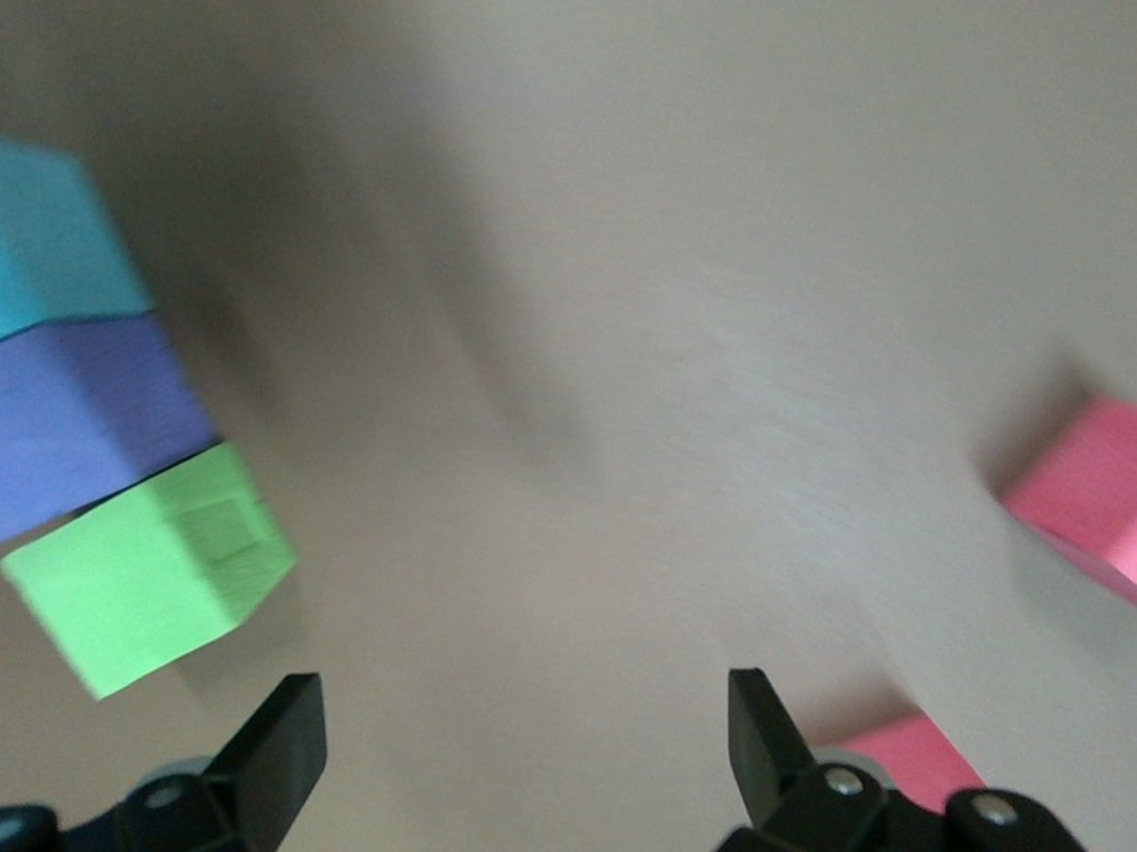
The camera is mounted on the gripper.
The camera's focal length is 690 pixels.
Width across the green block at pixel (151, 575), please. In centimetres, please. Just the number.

5.8

